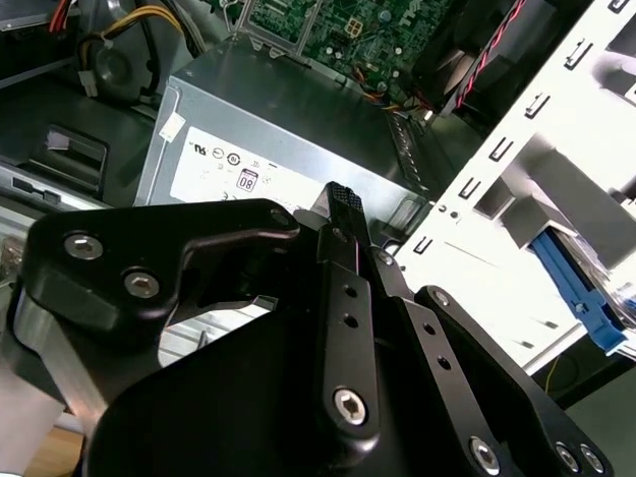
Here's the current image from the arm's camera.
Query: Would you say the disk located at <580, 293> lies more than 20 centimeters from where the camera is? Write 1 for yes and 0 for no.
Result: 1
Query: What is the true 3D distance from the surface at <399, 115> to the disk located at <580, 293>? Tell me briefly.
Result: Straight line: 19.2 centimeters.
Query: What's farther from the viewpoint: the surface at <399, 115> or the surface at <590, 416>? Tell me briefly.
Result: That would be the surface at <590, 416>.
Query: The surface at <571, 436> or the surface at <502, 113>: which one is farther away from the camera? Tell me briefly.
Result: The surface at <502, 113> is farther.
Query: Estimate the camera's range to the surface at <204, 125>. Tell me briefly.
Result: Its depth is about 19.3 centimeters.
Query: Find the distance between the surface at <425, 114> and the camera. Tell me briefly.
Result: Looks like 29.9 centimeters.
